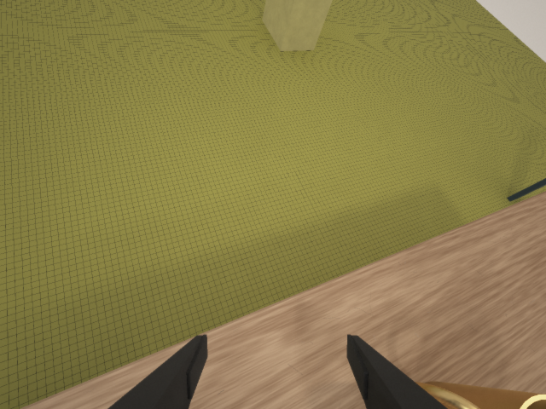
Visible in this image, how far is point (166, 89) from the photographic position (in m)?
1.610

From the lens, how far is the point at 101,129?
1.381 meters

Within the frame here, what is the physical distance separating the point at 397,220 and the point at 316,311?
1.413 m

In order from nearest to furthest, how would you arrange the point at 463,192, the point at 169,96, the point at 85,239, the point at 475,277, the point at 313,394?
1. the point at 313,394
2. the point at 475,277
3. the point at 85,239
4. the point at 169,96
5. the point at 463,192

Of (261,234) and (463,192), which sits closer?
(261,234)

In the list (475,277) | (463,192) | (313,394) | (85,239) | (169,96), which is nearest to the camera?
(313,394)

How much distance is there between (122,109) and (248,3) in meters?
1.530

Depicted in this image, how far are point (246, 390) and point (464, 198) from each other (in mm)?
1979

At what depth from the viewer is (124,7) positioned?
187.2 centimetres

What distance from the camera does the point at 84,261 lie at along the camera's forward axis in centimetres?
108.1

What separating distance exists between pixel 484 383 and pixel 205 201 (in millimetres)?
1186

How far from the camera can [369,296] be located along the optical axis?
323 mm

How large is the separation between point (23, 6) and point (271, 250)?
6.921 feet

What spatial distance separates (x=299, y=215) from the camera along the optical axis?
4.630ft

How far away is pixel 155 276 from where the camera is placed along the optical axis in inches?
43.89

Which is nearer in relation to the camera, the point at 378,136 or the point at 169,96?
the point at 169,96

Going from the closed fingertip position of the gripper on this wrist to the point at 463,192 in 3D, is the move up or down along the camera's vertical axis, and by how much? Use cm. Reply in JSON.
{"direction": "up", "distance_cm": 14.0}

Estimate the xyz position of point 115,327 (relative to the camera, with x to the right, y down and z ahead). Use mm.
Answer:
(-579, 453, 1002)

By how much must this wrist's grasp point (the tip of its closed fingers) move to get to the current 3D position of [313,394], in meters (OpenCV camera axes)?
(0.037, 0.118, 0.138)

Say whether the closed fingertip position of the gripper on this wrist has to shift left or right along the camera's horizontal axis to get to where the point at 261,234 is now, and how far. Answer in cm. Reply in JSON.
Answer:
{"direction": "left", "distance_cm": 5.7}

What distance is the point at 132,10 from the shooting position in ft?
6.154

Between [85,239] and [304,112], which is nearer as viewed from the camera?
[85,239]

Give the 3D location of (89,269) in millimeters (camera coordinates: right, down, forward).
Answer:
(-722, 256, 1071)

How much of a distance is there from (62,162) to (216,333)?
4.522 ft

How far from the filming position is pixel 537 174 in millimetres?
2074

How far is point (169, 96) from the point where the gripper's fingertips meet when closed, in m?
1.727

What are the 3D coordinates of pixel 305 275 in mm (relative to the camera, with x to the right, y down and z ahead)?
(153, 331, 1265)
